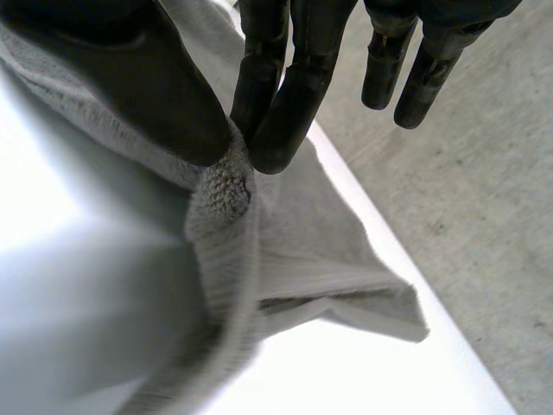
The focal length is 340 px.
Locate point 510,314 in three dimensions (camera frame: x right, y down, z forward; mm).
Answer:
(377, 174, 536)

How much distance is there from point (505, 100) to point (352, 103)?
271 mm

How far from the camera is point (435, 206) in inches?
24.06

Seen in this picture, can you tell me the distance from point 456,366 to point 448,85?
0.47m

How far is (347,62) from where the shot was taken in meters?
0.73

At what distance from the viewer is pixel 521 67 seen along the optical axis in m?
0.55

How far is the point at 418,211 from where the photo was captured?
24.69 inches

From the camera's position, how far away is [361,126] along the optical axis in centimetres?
70.3

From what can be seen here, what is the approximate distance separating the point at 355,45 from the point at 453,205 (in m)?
0.39

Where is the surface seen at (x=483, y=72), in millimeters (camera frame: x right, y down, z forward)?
(361, -228, 581)

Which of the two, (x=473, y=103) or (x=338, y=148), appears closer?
(x=473, y=103)

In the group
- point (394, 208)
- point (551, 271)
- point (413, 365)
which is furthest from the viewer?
point (394, 208)

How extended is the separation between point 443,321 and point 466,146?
29.9cm

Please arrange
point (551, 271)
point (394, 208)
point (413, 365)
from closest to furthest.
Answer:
1. point (413, 365)
2. point (551, 271)
3. point (394, 208)

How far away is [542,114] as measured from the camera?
0.53 meters

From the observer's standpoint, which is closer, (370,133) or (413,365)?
(413,365)

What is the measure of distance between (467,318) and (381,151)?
33.5 centimetres

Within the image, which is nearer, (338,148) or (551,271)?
(551,271)

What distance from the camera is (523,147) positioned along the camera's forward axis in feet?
1.78

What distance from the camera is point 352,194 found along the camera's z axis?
609 millimetres

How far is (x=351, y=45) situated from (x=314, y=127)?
198mm

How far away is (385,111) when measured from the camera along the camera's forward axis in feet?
2.22

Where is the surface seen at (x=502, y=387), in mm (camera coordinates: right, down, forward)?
(363, 290, 535)
